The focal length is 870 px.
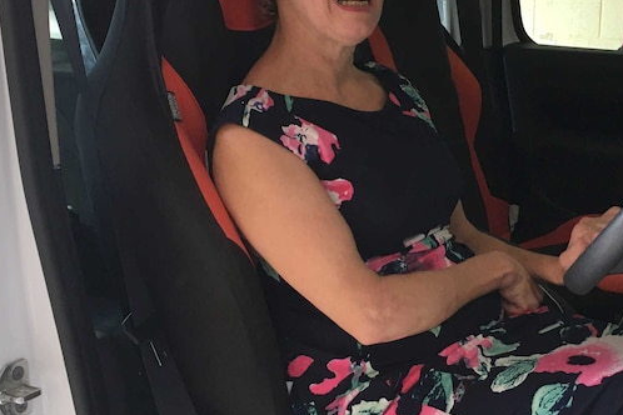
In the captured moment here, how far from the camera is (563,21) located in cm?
307

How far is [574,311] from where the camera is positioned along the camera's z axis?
159 cm

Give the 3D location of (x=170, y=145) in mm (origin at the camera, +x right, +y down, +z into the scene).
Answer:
(-185, -82, 1173)

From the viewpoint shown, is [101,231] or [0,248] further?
[101,231]

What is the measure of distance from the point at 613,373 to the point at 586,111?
3.60ft

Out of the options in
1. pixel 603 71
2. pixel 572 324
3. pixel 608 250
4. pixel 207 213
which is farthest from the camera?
pixel 603 71

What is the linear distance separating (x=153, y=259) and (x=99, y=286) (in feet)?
1.10

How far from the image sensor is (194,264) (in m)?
1.17

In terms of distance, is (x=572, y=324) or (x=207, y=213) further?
(x=572, y=324)

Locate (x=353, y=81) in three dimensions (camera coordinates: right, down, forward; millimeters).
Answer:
(71, -212, 1471)

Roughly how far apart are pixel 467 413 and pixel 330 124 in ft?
1.55

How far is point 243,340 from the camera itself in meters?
1.19

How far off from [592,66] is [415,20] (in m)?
0.55

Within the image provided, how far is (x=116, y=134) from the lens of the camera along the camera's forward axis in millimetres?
1178

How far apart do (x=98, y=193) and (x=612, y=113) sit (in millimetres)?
1327

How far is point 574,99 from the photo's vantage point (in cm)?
214

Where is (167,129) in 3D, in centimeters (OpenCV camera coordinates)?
(-19, -10, 118)

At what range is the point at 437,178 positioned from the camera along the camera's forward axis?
143 centimetres

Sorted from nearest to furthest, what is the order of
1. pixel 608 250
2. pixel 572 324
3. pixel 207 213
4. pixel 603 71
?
1. pixel 608 250
2. pixel 207 213
3. pixel 572 324
4. pixel 603 71

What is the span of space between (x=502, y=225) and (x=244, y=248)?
36.3 inches

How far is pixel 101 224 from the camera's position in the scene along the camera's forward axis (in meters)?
1.28

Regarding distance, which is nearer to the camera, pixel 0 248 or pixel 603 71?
pixel 0 248

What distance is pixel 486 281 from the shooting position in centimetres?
136
